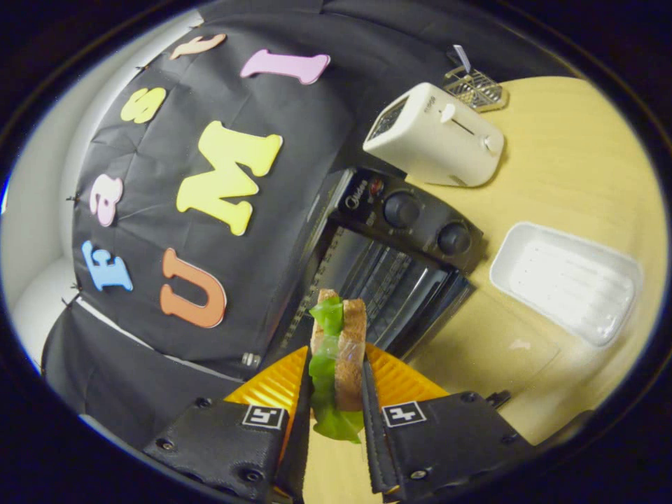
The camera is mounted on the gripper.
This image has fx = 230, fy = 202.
From this vantage point, how far off is the oven near column 396, row 231 in m? Tell me briefly.
=> Estimated at 0.195 metres.
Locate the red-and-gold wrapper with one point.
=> This photo doesn't show any red-and-gold wrapper.
